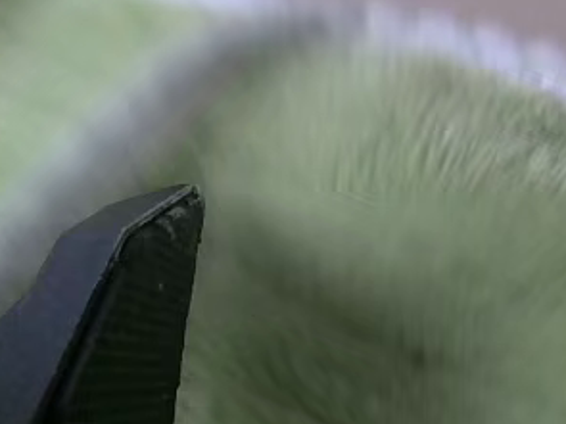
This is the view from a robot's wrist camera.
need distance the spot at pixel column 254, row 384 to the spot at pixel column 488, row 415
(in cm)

About 3.0 cm, straight-line.

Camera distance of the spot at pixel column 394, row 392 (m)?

0.095 m from the camera.

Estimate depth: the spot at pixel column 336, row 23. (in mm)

Its depth is about 124 mm.

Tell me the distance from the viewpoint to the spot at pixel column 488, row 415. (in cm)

I'd say 9.2 cm.

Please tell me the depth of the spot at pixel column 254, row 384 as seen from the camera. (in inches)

The depth is 3.9 in.

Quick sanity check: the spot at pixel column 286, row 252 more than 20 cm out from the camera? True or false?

false

